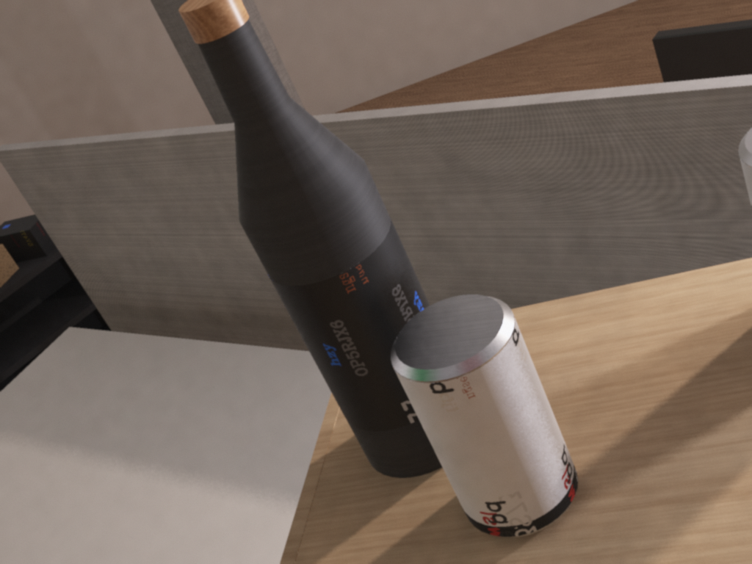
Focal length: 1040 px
Camera distance of the bottle at (319, 239)? Answer: about 54.3 cm
depth from camera for the can at (486, 414) Answer: about 51.1 cm
Check the photo: how much farther is the surface at (118, 15) than the surface at (742, 154)? Answer: about 337.9 cm
When you look at this picture and think about how far things are from the camera, which would you say is nearer, the surface at (150, 297) or the surface at (438, 532)? Answer: the surface at (438, 532)
What's the depth to the surface at (306, 377)? Answer: about 140.0 cm
